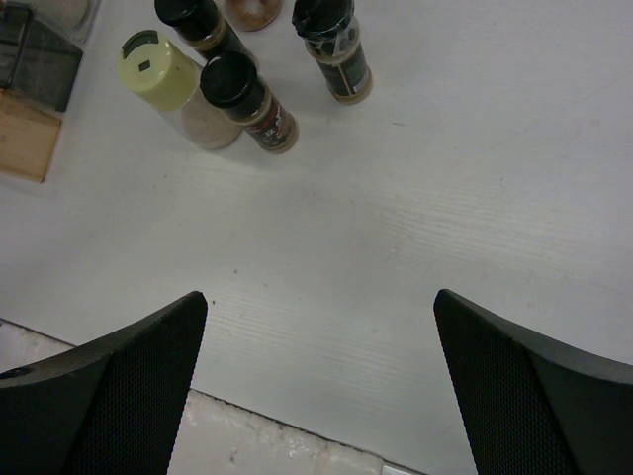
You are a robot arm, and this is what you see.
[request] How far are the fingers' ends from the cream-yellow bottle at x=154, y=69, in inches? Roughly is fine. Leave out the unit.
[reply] 9
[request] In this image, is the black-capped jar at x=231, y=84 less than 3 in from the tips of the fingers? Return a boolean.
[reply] false
